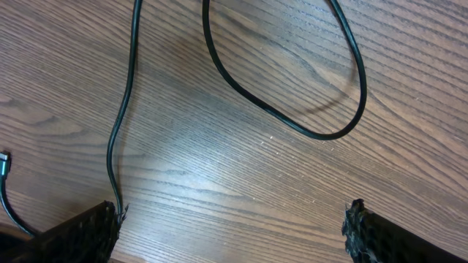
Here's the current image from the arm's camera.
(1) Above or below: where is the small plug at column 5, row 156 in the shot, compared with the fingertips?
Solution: Above
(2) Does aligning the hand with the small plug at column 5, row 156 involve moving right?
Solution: Nope
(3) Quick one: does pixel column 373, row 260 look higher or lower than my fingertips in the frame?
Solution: Lower
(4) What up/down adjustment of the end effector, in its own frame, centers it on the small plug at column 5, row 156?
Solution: Down: 2.5 in
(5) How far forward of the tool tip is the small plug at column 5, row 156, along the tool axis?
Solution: 5.7 in
